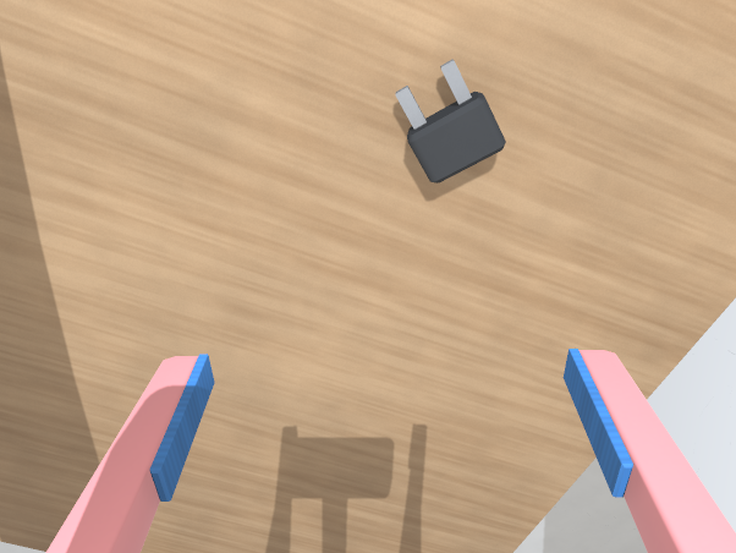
Question: Let me check the distance from the charger at (x=451, y=130) to the point at (x=367, y=7).
Answer: Looks like 2.4 in.

Question: The charger at (x=451, y=130) is how far from the camera?
Answer: 9.6 in or so.

Question: How far back from the lens is the point at (x=523, y=487)?
Answer: Maybe 15.3 in.

Question: What's the depth of the point at (x=229, y=248) in this frame?
Answer: About 11.7 in from the camera.

Question: Checking: how far is the point at (x=347, y=228) from my camera right now?
Answer: Roughly 11.4 in.

Question: The point at (x=367, y=7) and the point at (x=83, y=315): how much farther off is the second one?
Answer: About 3.5 in.

